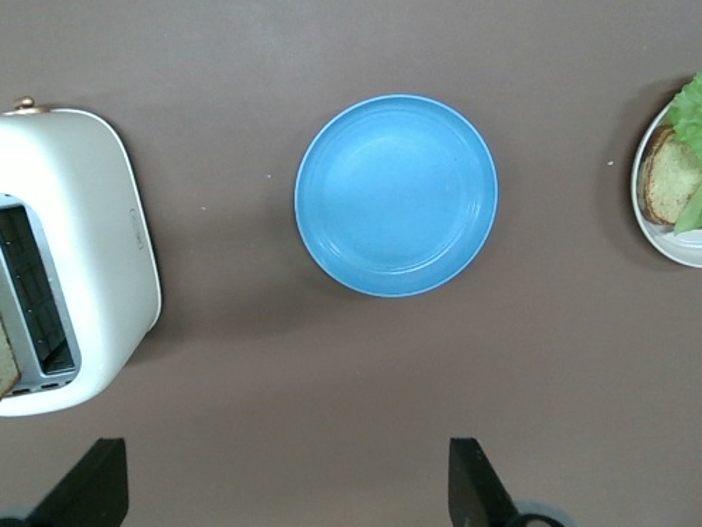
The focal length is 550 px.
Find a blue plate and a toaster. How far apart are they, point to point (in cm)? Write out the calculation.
Blue plate: pixel (396, 186), depth: about 54.4 cm
Toaster: pixel (35, 179), depth: about 37.2 cm
Offset across the image: about 27.0 cm
Depth offset = 54.4 - 37.2 = 17.2 cm
Total distance = sqrt(offset across the image^2 + depth offset^2) = sqrt(27.0^2 + 17.2^2) = 32.0 cm
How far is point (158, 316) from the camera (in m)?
0.57
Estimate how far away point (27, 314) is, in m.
0.40
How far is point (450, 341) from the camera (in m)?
0.60
